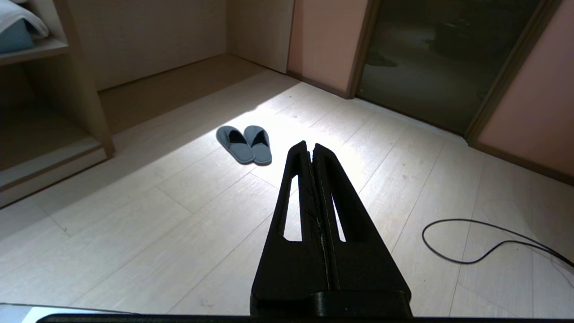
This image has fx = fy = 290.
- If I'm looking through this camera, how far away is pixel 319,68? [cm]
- About 177.7 cm.
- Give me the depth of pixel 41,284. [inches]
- About 28.4 in.
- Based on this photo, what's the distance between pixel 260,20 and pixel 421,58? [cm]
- About 99.7 cm.
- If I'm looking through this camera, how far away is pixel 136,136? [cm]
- About 124.3 cm.
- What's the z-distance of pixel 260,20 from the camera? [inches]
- About 71.7 in.
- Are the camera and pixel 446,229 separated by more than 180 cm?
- No.
